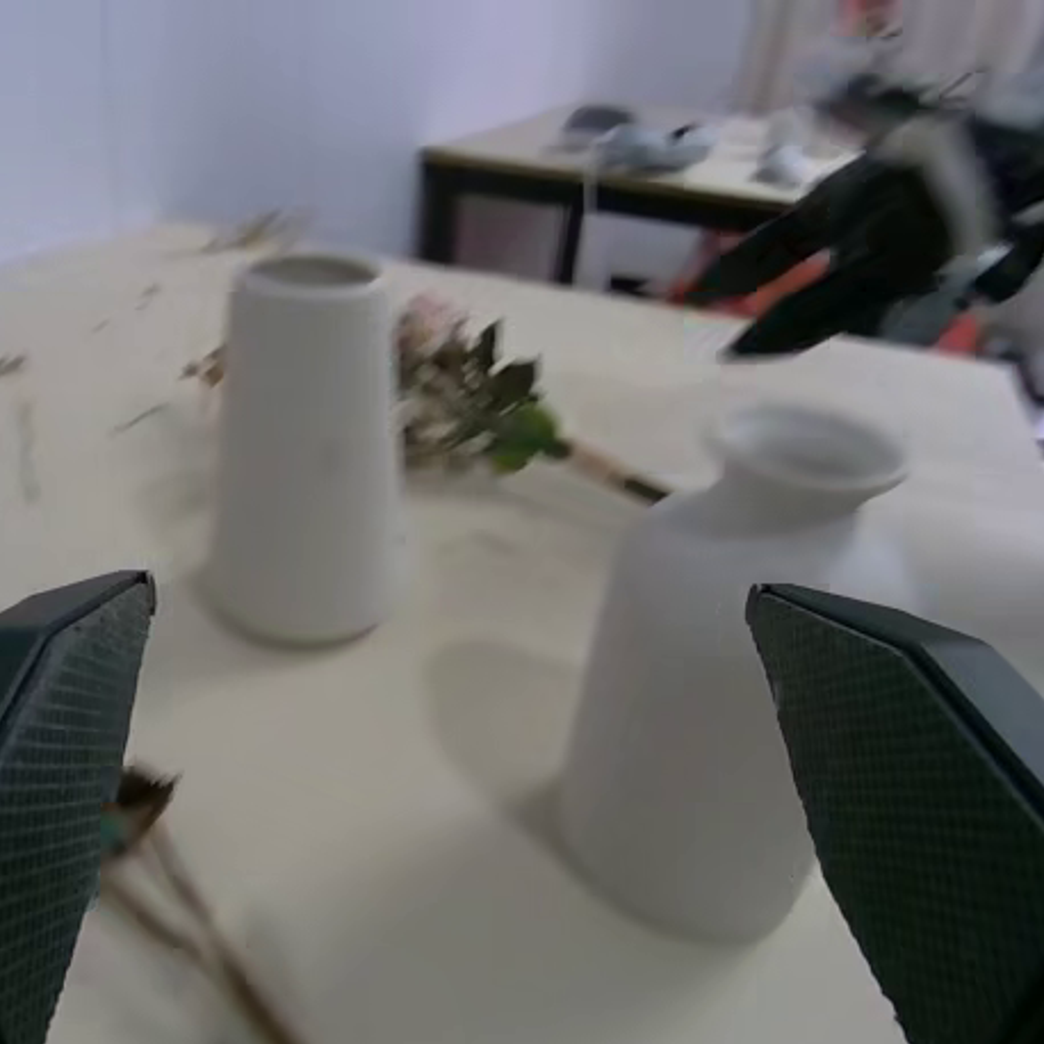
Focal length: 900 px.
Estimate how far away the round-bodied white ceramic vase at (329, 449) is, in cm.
29.3
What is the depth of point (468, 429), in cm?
40.0
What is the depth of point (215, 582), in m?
0.327
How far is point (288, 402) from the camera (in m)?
0.273
